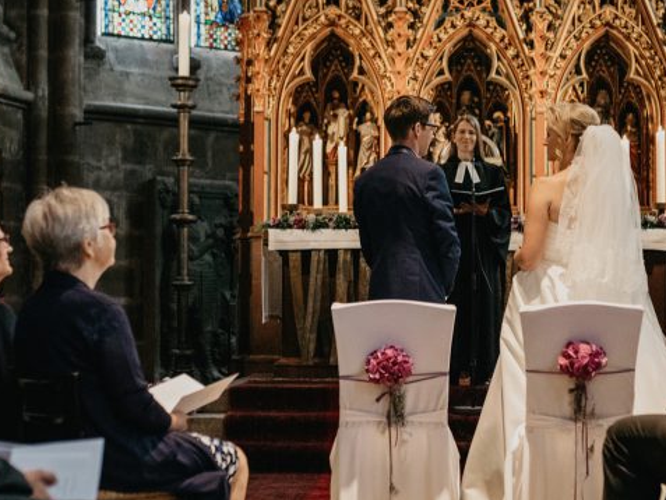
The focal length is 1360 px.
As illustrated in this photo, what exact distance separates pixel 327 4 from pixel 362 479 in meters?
4.90

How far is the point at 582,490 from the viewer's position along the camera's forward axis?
4973mm

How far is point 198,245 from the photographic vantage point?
13.4 meters

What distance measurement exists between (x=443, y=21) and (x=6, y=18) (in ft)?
17.6

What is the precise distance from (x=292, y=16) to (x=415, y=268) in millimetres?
3859

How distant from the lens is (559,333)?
494 cm

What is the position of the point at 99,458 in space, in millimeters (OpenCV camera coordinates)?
(-497, 447, 2978)

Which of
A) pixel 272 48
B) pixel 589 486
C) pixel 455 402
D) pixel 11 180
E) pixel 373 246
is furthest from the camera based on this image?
pixel 11 180

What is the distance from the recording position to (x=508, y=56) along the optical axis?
929cm

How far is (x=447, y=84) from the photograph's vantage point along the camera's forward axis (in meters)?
9.79

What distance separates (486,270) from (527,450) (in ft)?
8.84

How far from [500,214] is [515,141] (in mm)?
1852

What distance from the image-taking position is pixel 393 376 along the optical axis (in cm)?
502

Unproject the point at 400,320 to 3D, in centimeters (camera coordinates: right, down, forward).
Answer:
(25, 26, 503)

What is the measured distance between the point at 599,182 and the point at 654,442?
2068 mm

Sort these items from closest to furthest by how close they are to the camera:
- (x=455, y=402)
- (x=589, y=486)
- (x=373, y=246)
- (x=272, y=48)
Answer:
(x=589, y=486), (x=373, y=246), (x=455, y=402), (x=272, y=48)

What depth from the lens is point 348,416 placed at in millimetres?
5157

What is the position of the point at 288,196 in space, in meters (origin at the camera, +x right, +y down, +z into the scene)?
(-0.30, -0.36, 9.16)

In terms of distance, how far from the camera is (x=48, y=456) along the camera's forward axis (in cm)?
299

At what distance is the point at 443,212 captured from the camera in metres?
5.86

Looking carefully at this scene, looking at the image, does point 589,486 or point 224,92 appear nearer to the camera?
point 589,486

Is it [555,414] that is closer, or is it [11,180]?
[555,414]
